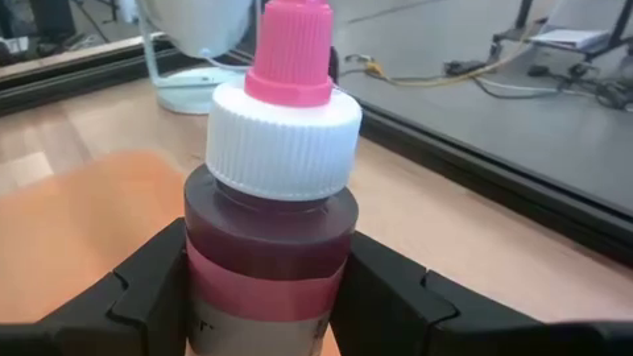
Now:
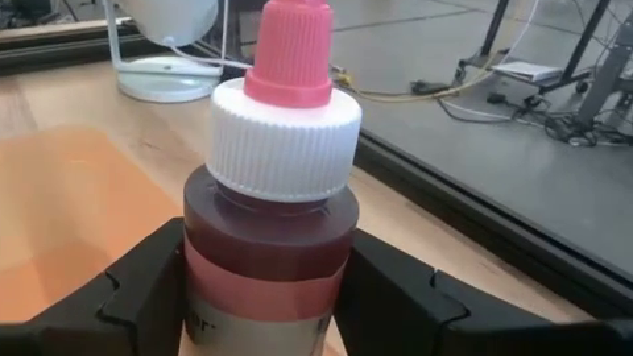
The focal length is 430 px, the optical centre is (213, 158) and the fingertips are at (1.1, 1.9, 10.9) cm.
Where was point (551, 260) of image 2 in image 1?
[625, 236]
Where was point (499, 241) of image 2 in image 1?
[568, 223]
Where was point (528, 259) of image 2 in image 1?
[603, 238]
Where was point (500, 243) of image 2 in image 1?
[570, 224]
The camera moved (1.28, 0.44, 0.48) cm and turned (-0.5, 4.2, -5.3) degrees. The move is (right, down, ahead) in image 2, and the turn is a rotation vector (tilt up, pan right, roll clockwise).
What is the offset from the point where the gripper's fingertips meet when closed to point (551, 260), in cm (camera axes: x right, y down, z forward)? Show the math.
Match in image 1: (625, 236)
Lens distortion: too large to triangulate
Depth ≈ 22.1 cm
Right of the camera ≈ 17.6 cm
Down from the camera ≈ 5.3 cm
Offset = (right, down, depth) − fingertips = (17.6, 5.3, 22.1) − (1.1, 1.9, 10.9) = (16.5, 3.4, 11.2) cm
Between the fingers? no
